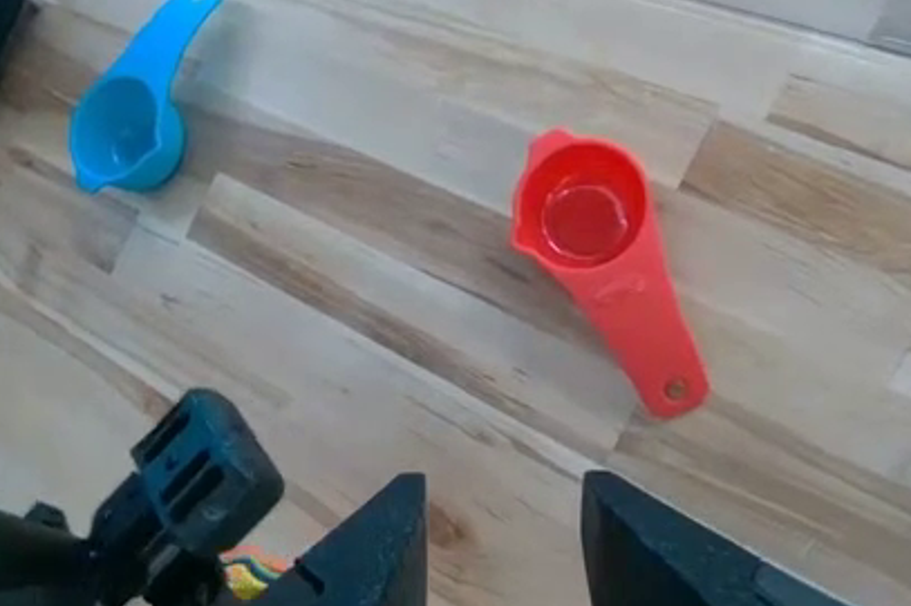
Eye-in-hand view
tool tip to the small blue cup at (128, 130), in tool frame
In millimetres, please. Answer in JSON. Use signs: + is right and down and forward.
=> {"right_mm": -201, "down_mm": -42, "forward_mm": 361}
